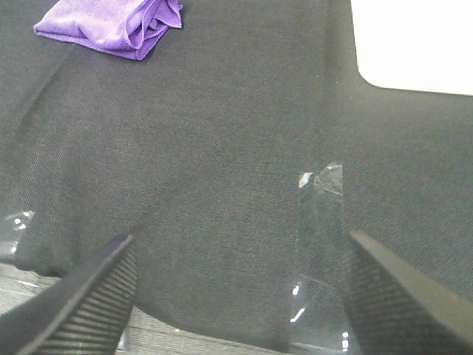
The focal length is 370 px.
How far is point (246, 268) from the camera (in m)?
0.33
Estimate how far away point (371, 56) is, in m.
0.48
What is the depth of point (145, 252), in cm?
34.0
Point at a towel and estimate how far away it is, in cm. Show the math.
Location: (117, 27)
Edges: (34, 30), (167, 30)
Size in pixels = 167 - 34 = 133 px
True size ≈ 17.8 cm
Depth = focal length × true size / size in pixels = 370 × 17.8 / 133 = 49.5 cm
